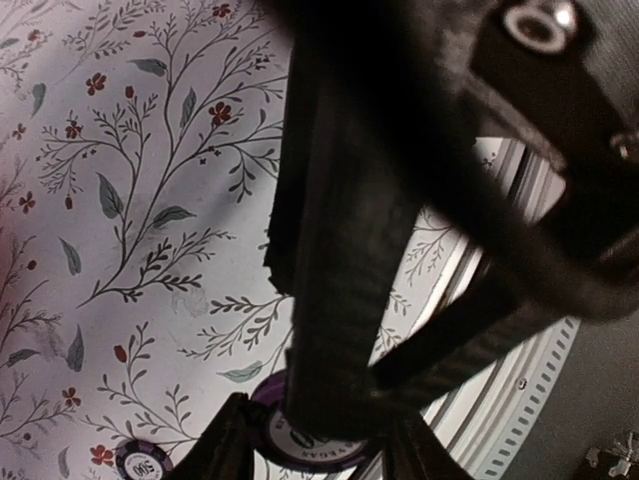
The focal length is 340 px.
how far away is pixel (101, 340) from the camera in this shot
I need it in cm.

Close to 17.6 cm.

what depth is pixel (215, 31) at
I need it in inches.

I'd estimate 8.0 in.

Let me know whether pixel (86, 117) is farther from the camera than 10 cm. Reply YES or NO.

YES.

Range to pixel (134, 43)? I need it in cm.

Roughly 19.1 cm from the viewpoint.

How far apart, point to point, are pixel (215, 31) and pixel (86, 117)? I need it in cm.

10.7 cm

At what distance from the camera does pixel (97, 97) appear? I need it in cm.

Looks like 18.4 cm.

